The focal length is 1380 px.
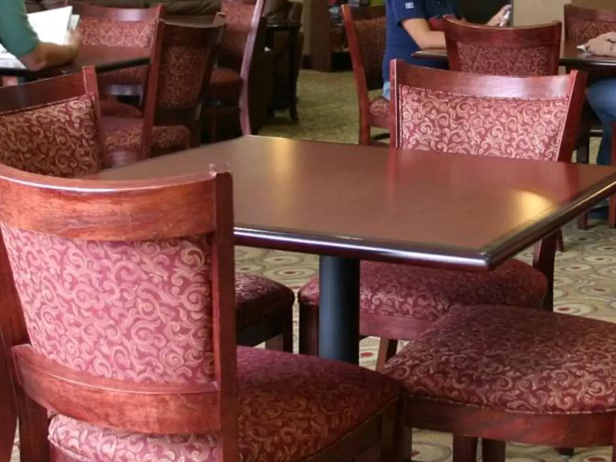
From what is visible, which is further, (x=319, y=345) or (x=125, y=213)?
(x=319, y=345)

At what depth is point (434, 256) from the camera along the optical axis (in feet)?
7.58

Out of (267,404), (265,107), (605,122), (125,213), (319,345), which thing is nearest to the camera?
(125,213)

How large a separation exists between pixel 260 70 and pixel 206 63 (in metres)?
2.70

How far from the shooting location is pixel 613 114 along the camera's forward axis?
6157 millimetres

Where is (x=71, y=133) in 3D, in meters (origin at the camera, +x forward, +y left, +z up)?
(3.27, 0.54, 0.23)

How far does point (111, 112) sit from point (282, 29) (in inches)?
140

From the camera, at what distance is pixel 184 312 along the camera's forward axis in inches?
82.3

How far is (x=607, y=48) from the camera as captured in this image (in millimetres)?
6081

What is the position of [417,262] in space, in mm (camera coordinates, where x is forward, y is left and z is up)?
(2352, -186, -54)

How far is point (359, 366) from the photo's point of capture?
2.71m

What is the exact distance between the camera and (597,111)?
6.30 m

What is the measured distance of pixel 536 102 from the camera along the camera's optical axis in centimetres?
353

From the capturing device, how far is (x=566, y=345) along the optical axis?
2.70 metres

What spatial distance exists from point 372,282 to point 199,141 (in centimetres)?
438

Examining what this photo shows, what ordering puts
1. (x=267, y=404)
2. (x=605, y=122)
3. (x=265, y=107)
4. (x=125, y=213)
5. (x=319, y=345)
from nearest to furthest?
1. (x=125, y=213)
2. (x=267, y=404)
3. (x=319, y=345)
4. (x=605, y=122)
5. (x=265, y=107)

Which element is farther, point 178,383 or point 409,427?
point 409,427

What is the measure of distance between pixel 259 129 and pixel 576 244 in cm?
348

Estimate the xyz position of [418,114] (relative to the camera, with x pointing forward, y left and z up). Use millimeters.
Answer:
(3715, -299, 313)

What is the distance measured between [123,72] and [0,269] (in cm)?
446

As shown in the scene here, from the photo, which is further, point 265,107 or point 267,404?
point 265,107

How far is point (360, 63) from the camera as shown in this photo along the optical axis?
20.9ft

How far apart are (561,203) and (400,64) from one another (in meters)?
1.07
